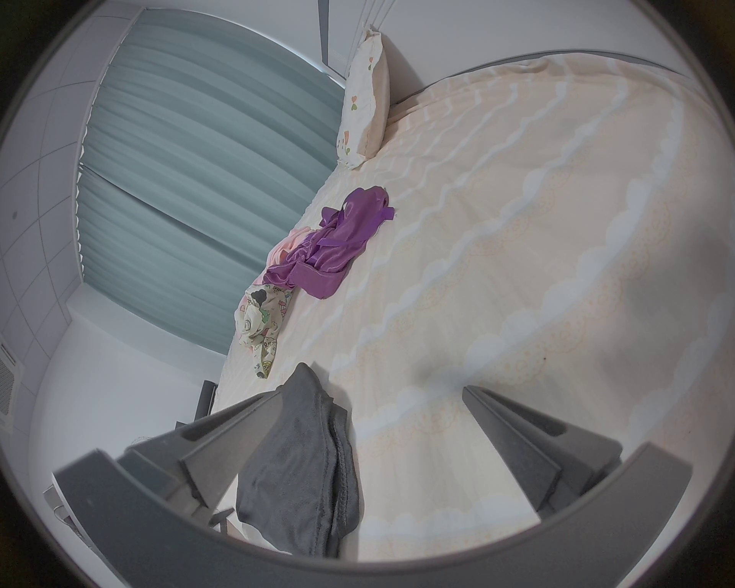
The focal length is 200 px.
What's the camera depth reading for pixel <212, 210>?
Options: 2.27 meters | 1.29 meters
-> 1.29 meters
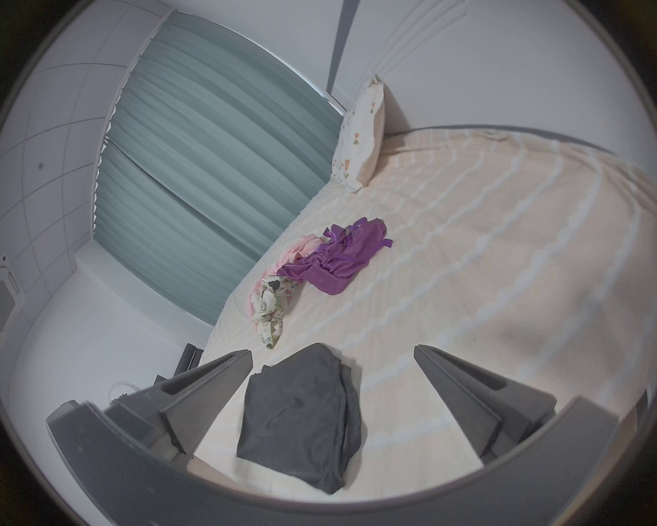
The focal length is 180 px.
What's the camera depth reading for pixel <201, 296>?
Options: 1.30 meters | 2.19 meters
-> 2.19 meters
